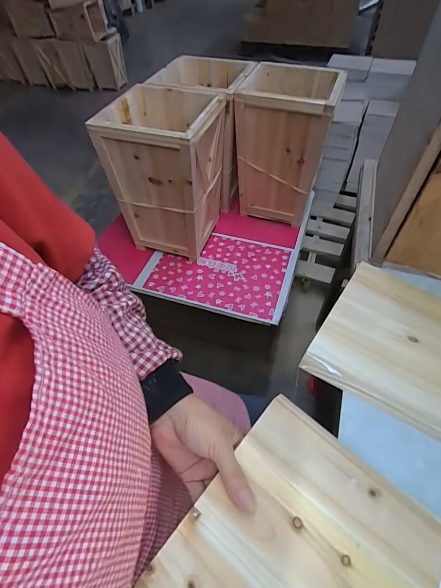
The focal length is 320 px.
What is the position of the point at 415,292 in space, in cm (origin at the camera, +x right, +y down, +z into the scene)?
(29.6, -0.3, 48.6)

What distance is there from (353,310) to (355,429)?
0.547ft

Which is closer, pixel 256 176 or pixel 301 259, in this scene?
pixel 256 176

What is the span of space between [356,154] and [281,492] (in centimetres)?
171.9

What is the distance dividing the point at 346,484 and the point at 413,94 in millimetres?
692

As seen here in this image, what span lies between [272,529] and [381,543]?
97 millimetres

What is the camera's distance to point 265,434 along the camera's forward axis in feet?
1.138

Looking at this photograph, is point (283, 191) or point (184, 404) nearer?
point (184, 404)

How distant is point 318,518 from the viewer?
30.2cm

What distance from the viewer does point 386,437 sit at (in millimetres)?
384

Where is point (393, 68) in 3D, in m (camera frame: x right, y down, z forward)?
(0.816, -1.061, 1.512)

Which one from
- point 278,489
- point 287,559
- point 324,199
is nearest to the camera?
point 287,559

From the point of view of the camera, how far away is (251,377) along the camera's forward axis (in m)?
1.216

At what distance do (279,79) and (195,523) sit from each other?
1084 mm

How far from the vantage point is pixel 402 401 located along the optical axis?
15.79 inches

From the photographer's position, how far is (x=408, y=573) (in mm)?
277

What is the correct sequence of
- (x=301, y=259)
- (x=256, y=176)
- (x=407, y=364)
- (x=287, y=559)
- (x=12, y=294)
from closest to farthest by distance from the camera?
1. (x=12, y=294)
2. (x=287, y=559)
3. (x=407, y=364)
4. (x=256, y=176)
5. (x=301, y=259)

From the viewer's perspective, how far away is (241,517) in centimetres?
30.3

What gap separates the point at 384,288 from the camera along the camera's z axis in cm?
48.6

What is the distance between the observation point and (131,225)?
919 millimetres

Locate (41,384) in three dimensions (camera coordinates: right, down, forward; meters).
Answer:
(-0.084, 0.042, 0.149)

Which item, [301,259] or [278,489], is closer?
[278,489]

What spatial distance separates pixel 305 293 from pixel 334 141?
2.140 feet
